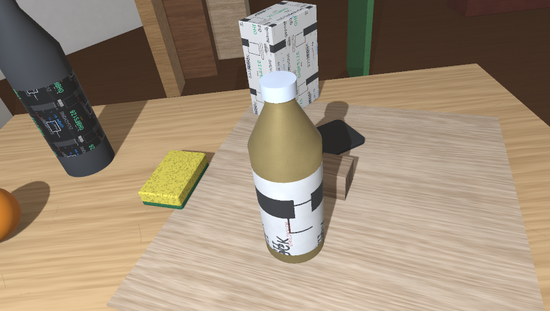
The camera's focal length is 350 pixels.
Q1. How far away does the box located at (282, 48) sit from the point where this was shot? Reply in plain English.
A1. Around 52.0 cm.

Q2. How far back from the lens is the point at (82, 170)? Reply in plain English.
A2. Somewhere near 53.2 cm.

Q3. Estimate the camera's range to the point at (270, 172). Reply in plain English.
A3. The point at (270, 172) sits about 29.9 cm away.

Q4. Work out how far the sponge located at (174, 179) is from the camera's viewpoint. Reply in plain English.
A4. Close to 47.0 cm.

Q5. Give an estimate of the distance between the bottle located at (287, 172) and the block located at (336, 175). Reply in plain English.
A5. Looks like 14.1 cm.

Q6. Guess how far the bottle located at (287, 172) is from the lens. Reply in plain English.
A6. About 29.5 cm.

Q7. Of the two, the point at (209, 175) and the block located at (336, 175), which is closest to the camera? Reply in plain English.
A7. The block located at (336, 175) is nearer the lens.

